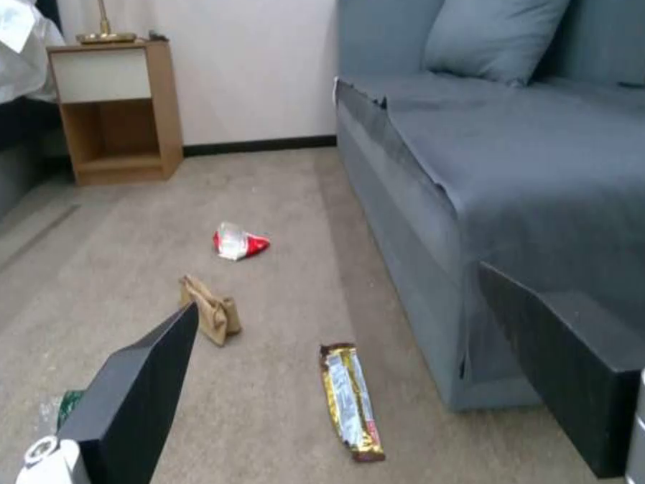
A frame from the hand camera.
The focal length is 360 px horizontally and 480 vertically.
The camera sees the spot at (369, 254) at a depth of 966 millimetres.
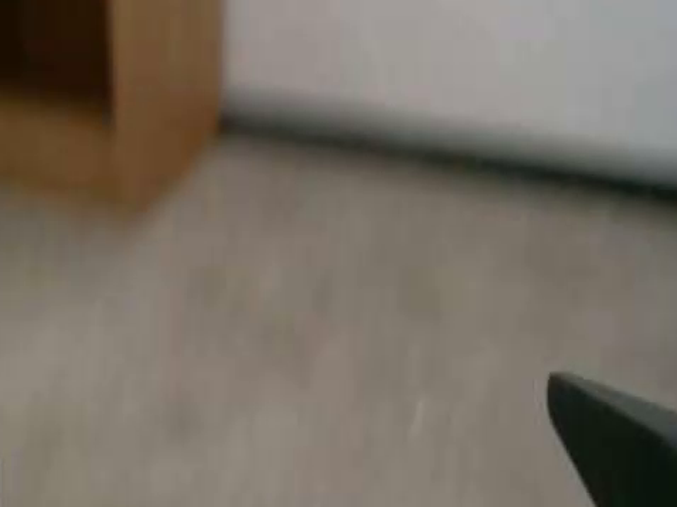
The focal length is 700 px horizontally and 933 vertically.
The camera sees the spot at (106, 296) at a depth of 732 millimetres.
